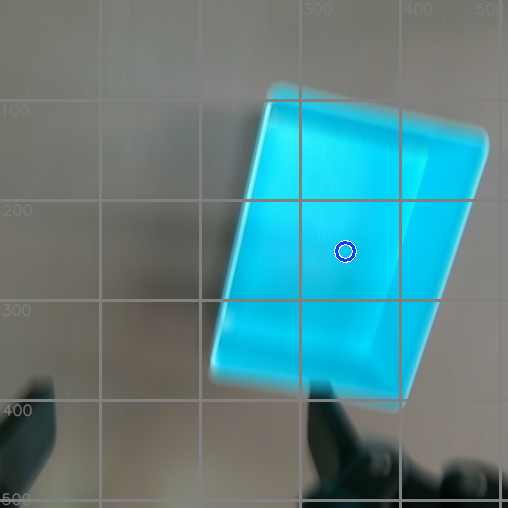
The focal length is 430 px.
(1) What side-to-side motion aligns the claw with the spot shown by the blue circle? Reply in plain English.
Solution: 0.188m to the right, roughly.
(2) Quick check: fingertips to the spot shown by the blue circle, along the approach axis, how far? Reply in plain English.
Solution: Roughly 0.406m.
